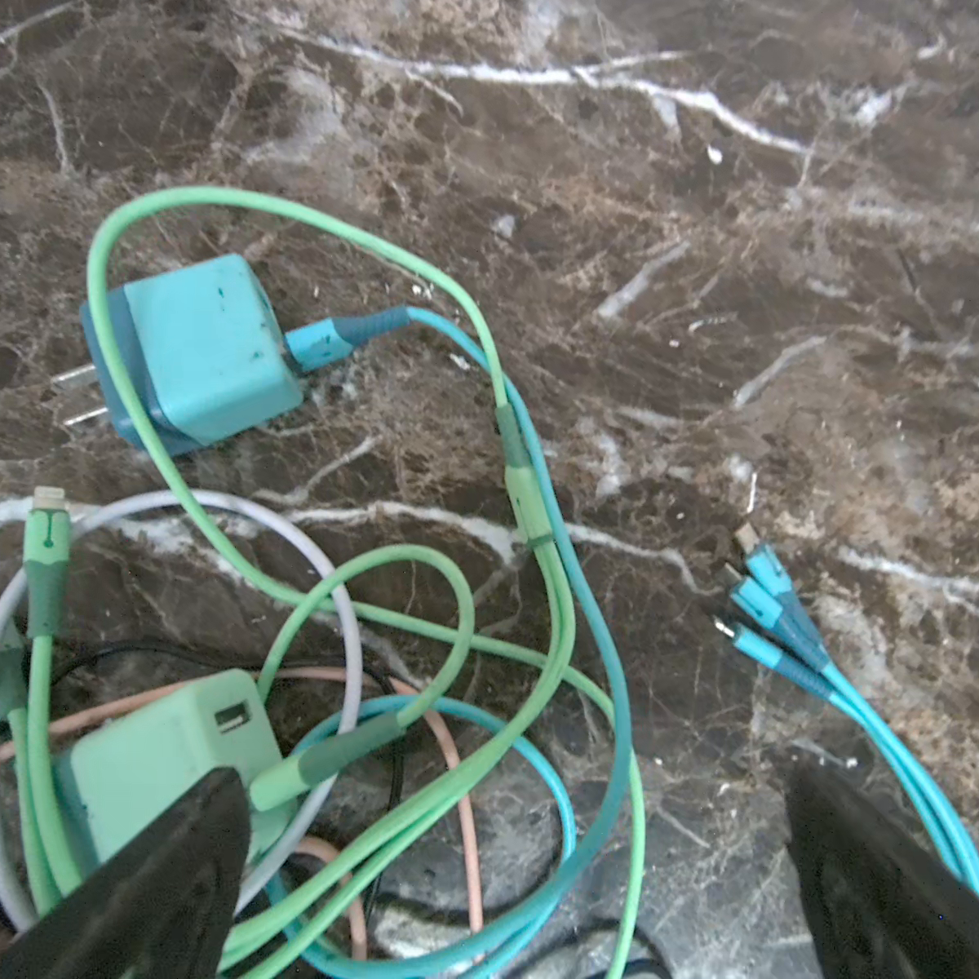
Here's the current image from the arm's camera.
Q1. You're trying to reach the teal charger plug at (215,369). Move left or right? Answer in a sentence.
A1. Relative to the end effector, the teal charger plug at (215,369) falls on the left.

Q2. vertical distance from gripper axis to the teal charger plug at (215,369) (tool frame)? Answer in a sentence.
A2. From the hand camera's perspective, the teal charger plug at (215,369) is offset from the gripper centerline by 4.9 cm up.

